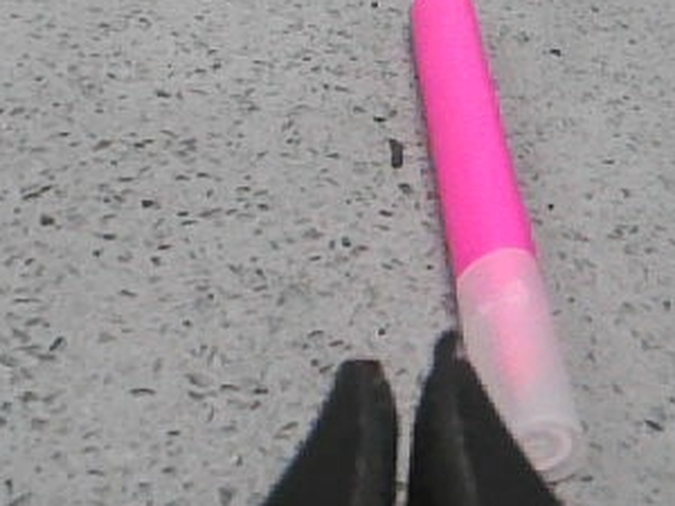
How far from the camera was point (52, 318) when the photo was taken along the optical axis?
180mm

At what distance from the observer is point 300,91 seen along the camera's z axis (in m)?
0.235

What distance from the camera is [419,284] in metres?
0.198

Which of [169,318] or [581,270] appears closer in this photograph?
[169,318]

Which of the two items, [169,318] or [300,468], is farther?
[169,318]

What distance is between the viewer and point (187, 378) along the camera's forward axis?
0.574ft

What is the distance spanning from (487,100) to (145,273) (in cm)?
8.0

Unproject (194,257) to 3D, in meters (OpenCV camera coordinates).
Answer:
(-0.024, 0.001, 0.194)

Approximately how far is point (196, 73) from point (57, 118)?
1.28 inches

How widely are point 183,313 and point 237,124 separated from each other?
0.173ft

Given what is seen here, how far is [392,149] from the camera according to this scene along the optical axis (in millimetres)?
225

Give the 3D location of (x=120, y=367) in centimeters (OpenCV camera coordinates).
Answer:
(-3.3, 1.7, 17.4)

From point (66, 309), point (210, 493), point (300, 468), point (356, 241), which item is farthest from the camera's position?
point (356, 241)

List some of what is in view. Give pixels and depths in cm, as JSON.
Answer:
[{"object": "magenta pen", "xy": [478, 203], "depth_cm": 20.2}]

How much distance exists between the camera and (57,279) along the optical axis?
0.608ft

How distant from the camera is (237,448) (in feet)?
0.547

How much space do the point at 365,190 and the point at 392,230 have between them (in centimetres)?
1.2

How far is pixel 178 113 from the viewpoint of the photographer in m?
0.223
